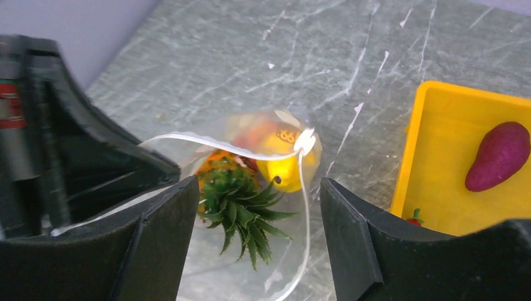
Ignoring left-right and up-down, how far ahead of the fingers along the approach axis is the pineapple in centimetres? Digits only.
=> 7.0
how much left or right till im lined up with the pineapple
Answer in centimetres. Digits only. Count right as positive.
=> -3.5
